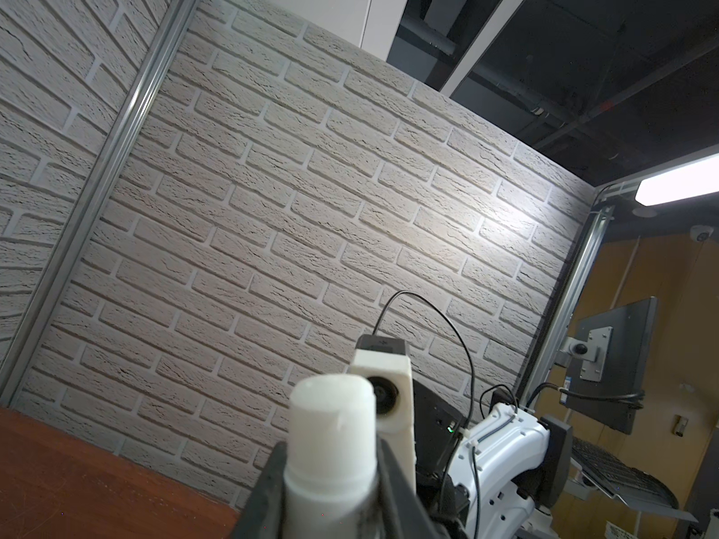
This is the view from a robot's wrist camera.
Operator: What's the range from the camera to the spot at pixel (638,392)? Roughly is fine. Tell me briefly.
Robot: Roughly 54 cm.
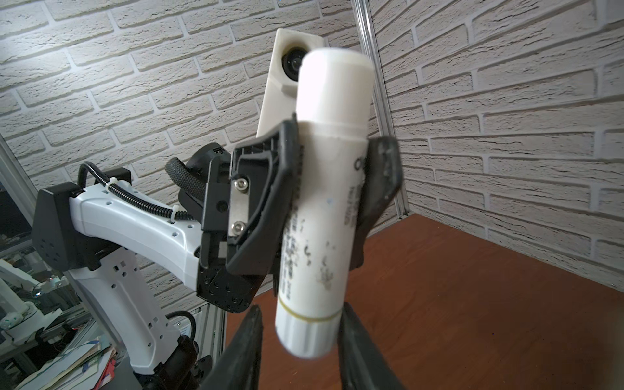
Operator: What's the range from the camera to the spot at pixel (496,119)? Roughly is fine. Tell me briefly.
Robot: Roughly 48 cm.
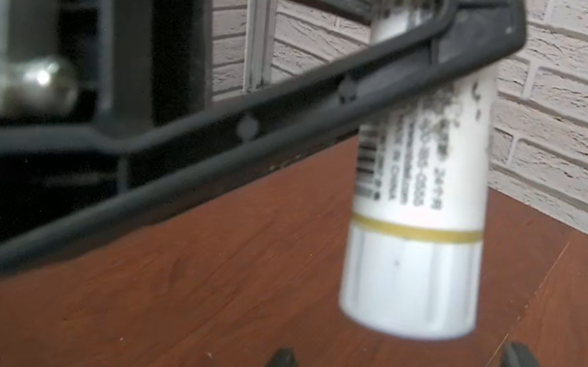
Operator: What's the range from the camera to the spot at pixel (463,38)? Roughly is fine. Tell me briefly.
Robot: Roughly 7 cm.
